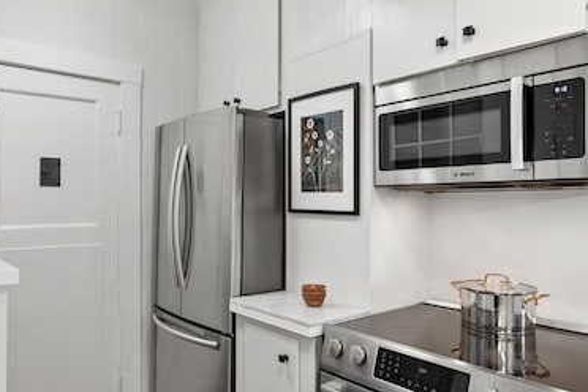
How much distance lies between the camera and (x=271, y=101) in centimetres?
255

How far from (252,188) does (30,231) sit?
1.23m

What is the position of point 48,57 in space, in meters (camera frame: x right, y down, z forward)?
(-1.34, -0.75, 2.57)

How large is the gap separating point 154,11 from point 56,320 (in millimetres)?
1928

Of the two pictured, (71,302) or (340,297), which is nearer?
(340,297)

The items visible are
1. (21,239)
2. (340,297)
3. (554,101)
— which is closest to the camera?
(554,101)

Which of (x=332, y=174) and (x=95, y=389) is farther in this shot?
(x=95, y=389)

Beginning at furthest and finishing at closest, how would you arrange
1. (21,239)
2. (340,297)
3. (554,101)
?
(21,239) → (340,297) → (554,101)

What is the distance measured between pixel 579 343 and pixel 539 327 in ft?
0.68

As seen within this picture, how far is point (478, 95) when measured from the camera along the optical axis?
169 cm

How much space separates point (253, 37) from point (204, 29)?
639mm

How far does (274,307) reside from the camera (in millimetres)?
2019

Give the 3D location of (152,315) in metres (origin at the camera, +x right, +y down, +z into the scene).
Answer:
(-0.86, 0.73, 2.90)

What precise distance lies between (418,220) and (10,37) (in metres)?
2.25

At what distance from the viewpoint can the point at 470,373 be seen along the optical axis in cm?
134

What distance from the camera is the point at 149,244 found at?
293 cm

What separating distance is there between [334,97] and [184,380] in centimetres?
162

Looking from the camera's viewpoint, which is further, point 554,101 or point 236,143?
point 236,143

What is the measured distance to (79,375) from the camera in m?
2.66

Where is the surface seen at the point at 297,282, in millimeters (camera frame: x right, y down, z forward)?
(15, 414, 2321)

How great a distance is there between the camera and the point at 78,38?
2.70 m

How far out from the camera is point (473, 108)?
1.70 m

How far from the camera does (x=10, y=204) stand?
8.06ft
